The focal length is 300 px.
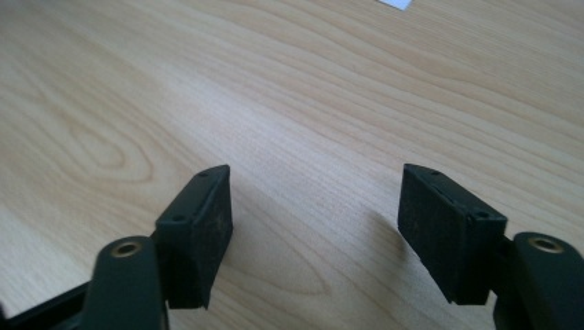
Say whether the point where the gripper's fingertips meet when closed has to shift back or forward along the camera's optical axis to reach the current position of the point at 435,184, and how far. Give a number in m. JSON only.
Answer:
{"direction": "back", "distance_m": 0.034}

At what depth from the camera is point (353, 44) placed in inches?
6.42

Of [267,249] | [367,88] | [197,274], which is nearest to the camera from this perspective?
[197,274]

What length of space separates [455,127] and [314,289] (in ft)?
0.324

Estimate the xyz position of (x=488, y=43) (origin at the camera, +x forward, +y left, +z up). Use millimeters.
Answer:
(172, -114, 71)

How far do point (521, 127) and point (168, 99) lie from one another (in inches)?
6.53

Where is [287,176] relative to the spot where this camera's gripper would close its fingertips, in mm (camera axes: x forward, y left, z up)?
(7, 10, 4)

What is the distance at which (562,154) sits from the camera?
13.4 cm

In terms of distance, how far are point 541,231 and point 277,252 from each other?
10.2 centimetres

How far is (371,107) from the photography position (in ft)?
0.462

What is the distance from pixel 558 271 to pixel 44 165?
0.157 meters

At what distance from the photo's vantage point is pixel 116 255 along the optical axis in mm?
60

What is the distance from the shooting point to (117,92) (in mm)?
136

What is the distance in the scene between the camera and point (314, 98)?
0.142 metres

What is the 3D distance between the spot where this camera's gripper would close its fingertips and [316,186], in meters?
0.006

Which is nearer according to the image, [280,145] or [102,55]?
[280,145]

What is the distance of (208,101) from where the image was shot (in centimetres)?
13.6

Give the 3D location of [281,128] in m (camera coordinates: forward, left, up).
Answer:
(0.131, 0.004, 0.016)

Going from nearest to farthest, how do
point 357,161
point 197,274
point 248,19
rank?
point 197,274, point 357,161, point 248,19

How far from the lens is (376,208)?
115 mm

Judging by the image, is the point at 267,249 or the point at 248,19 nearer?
the point at 267,249

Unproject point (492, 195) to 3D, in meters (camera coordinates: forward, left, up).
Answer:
(0.121, -0.082, -0.012)

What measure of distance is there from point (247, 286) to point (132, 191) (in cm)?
5.6

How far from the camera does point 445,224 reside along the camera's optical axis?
2.80 inches

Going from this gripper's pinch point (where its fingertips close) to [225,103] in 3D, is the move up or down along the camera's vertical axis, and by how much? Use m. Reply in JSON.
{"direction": "up", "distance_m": 0.037}

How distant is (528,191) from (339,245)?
8.5cm

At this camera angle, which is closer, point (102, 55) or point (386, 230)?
point (386, 230)
